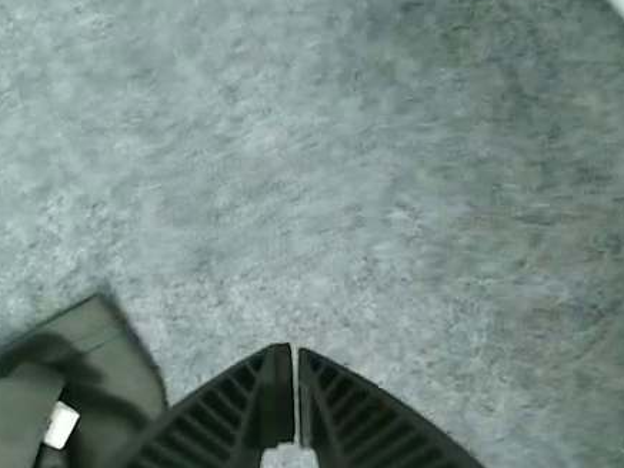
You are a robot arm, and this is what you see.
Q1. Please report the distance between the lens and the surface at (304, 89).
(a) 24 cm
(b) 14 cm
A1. (a)

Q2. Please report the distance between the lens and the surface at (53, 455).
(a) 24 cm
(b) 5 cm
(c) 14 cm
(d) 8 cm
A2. (a)

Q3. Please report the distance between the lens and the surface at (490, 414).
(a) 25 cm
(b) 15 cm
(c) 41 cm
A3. (a)

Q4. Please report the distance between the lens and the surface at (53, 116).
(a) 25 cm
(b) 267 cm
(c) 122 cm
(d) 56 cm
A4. (a)

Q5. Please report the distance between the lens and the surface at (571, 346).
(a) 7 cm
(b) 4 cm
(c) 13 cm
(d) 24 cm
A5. (d)

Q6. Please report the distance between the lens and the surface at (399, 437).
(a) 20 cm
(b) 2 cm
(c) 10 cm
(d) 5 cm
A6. (c)

